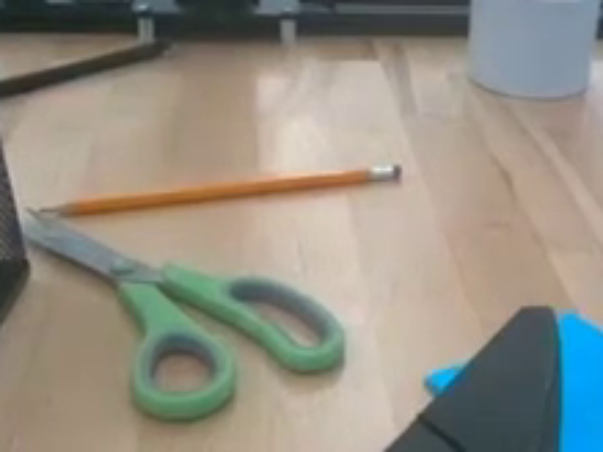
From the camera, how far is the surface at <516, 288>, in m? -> 0.418 metres
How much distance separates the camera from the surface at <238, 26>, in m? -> 0.735 metres
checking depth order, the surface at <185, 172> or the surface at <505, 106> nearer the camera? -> the surface at <185, 172>
